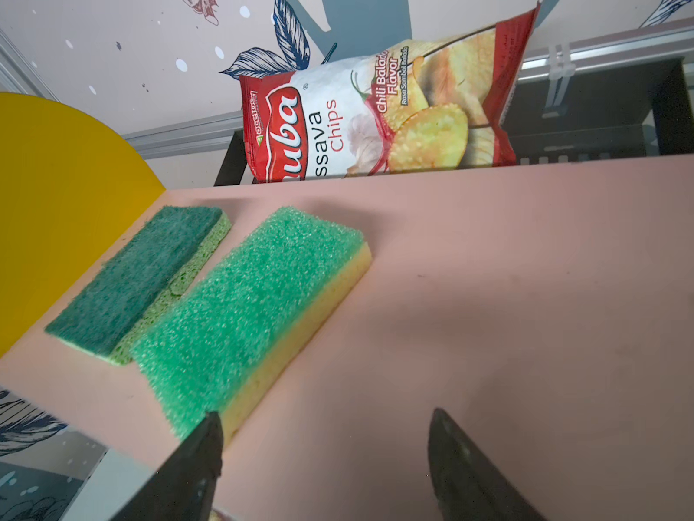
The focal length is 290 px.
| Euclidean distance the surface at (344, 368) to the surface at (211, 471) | 6.4 centimeters |
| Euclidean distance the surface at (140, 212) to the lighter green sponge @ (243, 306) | 22.2 centimeters |
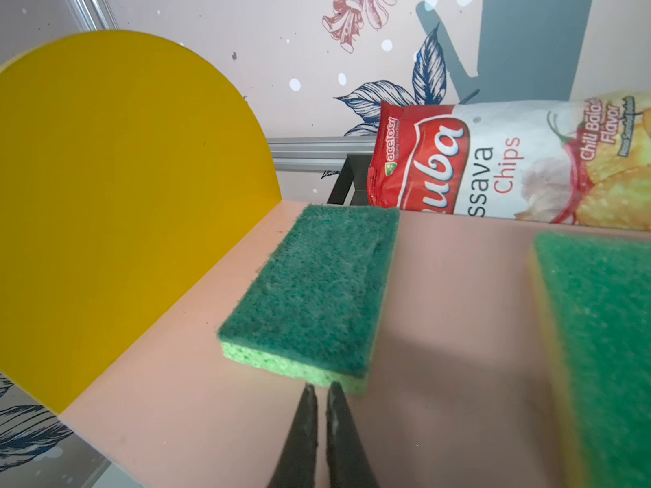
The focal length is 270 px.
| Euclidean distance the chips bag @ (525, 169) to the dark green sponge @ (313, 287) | 20.1 centimeters |
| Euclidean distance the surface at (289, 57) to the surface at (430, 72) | 18.2 centimeters |
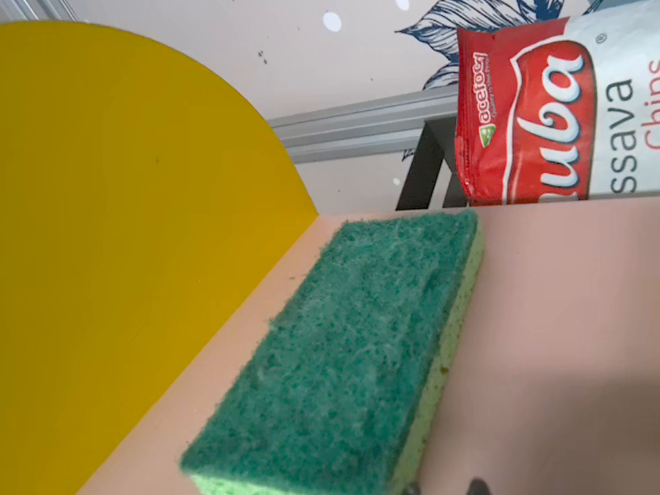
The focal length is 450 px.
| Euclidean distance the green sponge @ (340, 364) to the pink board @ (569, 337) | 7.6 centimeters |
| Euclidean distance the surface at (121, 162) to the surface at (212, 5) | 31.2 centimeters |
